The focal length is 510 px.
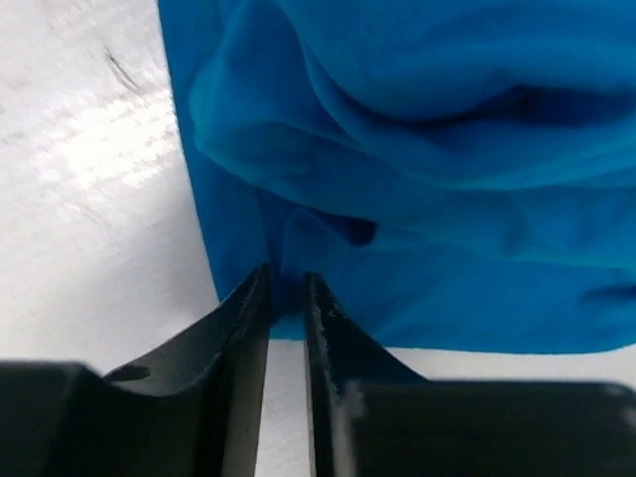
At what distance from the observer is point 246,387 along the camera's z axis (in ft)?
0.328

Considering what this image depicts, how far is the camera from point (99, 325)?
6.34 inches

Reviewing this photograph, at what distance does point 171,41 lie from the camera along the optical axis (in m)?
0.139

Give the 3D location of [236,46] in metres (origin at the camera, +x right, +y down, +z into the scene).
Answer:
(-0.017, -0.039, 0.102)

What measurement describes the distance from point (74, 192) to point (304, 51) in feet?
0.308

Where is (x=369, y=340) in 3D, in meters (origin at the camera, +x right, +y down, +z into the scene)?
(0.009, 0.019, 0.094)

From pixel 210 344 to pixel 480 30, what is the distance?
0.067 meters

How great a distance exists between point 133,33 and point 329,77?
80 millimetres

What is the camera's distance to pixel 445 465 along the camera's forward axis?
0.101 feet

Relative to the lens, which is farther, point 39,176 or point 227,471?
point 39,176

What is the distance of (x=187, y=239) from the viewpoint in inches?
6.18

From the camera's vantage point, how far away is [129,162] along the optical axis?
14.9 centimetres

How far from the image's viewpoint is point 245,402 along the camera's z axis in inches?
3.89

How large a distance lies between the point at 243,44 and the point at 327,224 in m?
0.059

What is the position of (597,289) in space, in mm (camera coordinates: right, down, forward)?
(94, 17, 174)

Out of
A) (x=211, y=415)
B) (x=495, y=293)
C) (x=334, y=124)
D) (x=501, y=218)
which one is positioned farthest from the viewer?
(x=495, y=293)

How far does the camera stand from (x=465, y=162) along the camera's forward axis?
0.271 feet

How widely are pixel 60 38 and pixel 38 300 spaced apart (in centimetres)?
7.9

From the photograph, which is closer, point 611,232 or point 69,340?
point 611,232

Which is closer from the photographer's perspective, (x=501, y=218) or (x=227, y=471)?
(x=227, y=471)

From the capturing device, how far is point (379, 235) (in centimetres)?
14.4

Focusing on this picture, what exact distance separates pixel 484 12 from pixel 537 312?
125 mm

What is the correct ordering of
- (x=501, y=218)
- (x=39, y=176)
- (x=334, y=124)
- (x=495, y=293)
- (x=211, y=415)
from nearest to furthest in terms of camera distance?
(x=211, y=415) → (x=334, y=124) → (x=501, y=218) → (x=39, y=176) → (x=495, y=293)
